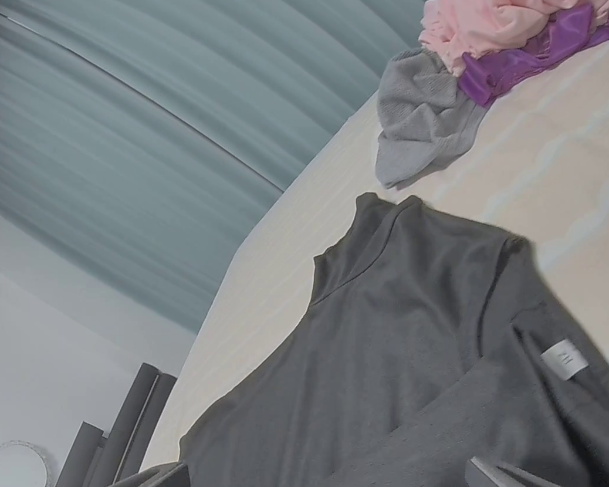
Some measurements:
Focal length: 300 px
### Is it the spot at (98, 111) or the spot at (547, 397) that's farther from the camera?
The spot at (98, 111).

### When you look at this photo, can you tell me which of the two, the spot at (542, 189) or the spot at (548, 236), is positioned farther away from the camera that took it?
The spot at (542, 189).

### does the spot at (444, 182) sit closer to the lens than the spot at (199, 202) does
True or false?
True.

